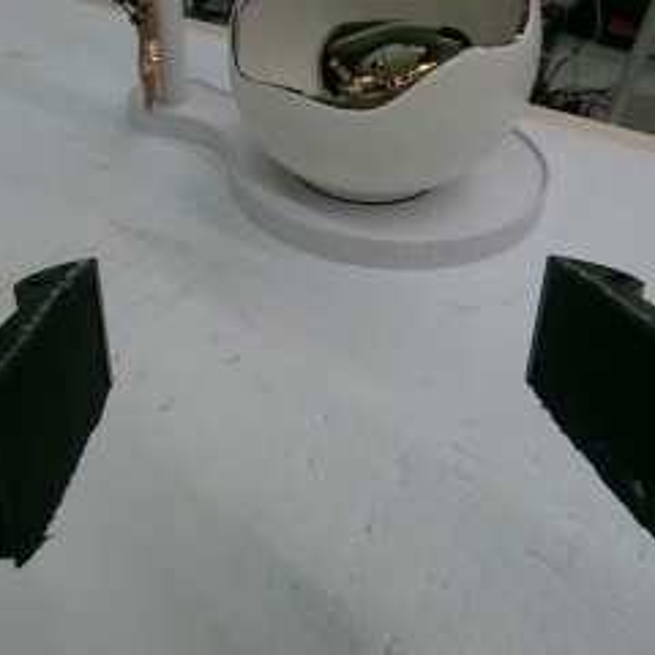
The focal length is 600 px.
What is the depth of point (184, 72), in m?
0.359
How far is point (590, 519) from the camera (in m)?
0.173
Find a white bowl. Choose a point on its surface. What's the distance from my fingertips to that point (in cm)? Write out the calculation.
Where the fingertips would meet: pixel (319, 361), depth ≈ 11.2 cm
White bowl: pixel (375, 156), depth ≈ 23.6 cm
Ahead = object depth - fingertip depth = 23.6 - 11.2 = 12.4 cm
Right of the fingertips ≈ 3.2 cm
Down from the fingertips ≈ -7.4 cm
Total distance = √(ahead² + right² + down²) = √(12.4² + 3.2² + (-7.4)²) = 14.8 cm
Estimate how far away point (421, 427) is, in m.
0.198
